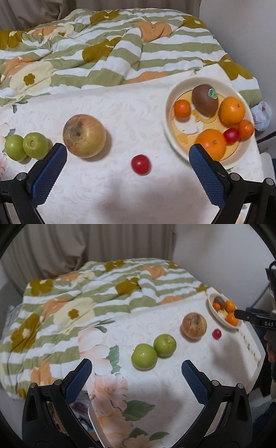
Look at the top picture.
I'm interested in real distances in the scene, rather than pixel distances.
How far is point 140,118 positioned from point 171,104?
0.07 metres

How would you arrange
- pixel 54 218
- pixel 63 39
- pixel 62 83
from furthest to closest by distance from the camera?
pixel 63 39 → pixel 62 83 → pixel 54 218

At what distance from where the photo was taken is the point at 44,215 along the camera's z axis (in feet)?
0.59

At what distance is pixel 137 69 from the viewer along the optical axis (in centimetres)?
61.5

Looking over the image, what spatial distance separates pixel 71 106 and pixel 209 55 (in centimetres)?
69.0

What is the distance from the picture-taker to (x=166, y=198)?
208 millimetres

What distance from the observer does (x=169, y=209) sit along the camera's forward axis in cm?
19.8

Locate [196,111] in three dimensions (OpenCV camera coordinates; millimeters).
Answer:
(121, -1, 284)

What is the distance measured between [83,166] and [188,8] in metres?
1.48

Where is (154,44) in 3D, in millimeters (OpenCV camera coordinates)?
(91, -358, 716)

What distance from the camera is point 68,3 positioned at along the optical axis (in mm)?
886

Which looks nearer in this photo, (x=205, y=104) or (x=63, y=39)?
(x=205, y=104)

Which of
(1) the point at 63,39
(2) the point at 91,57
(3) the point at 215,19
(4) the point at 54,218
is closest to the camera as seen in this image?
(4) the point at 54,218

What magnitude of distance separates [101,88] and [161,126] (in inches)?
6.60

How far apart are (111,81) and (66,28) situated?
66.6cm

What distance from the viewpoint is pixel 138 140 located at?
0.858 feet

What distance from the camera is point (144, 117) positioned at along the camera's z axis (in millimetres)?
285

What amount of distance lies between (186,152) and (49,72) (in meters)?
0.68

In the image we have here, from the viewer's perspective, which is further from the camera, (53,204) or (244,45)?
(244,45)

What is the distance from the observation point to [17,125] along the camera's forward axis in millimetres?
271

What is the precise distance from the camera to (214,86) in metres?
0.30

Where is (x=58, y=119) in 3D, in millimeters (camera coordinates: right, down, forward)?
(-171, 17, 283)

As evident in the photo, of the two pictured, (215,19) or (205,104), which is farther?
(215,19)
